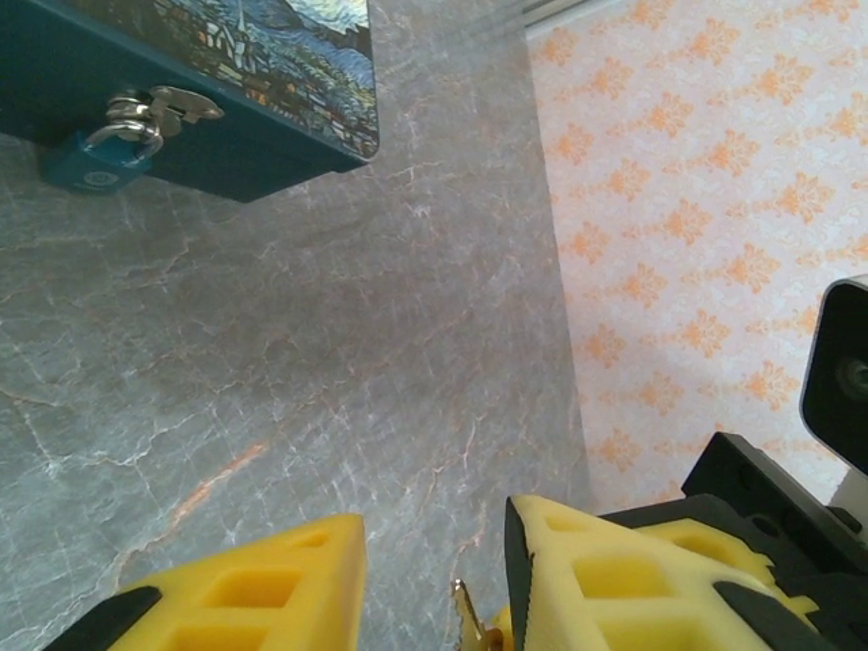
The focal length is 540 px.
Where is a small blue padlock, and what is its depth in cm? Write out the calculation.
Position in the image: (103, 162)
Edge pixels: (44, 176), (161, 143)
Size in pixels = sqrt((161 - 44)^2 + (176 - 143)^2) = 122 px
Physical size: about 4.2 cm
Distance from the camera = focal length * physical size / size in pixels = 540 * 4.2 / 122 = 18.6 cm
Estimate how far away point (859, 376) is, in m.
0.130
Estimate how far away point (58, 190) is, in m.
0.185
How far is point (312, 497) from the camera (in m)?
0.269
